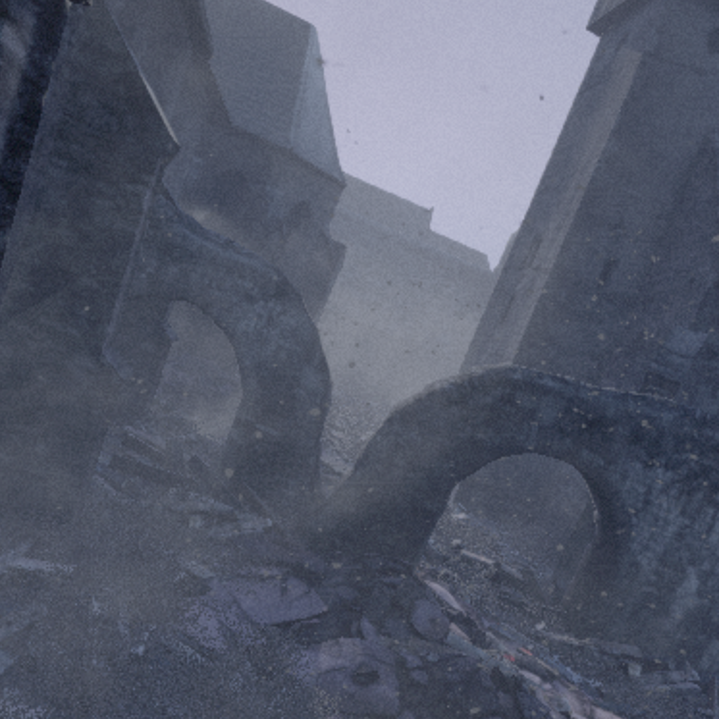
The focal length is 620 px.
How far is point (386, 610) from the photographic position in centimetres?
773

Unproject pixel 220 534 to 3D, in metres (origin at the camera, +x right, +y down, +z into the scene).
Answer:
(-1.95, 2.48, 8.55)

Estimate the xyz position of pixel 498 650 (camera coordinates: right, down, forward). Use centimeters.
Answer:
(204, 431, 893)

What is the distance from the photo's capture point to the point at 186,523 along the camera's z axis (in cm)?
849

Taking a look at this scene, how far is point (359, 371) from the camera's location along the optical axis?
3225 centimetres

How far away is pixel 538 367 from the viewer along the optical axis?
51.5ft

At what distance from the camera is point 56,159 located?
6794mm

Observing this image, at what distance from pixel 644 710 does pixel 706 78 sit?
1431 centimetres

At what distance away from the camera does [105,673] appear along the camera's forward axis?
532cm

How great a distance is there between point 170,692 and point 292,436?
5.18 meters

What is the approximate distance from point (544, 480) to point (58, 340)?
12.7m

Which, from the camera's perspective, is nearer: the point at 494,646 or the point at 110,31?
the point at 110,31

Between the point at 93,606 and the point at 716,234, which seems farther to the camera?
the point at 716,234

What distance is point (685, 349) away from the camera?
13068 millimetres

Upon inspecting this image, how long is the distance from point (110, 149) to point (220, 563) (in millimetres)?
5101

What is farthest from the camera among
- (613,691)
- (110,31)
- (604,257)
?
(604,257)

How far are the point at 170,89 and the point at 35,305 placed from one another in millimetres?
5558

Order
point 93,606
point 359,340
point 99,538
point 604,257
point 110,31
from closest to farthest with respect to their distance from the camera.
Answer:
1. point 93,606
2. point 110,31
3. point 99,538
4. point 604,257
5. point 359,340

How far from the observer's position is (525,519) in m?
16.2

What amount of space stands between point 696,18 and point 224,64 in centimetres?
1339

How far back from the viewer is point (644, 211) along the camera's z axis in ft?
51.1

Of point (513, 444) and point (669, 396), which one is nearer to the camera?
point (513, 444)

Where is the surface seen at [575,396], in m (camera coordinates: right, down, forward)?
(3.27, 0.58, 9.36)
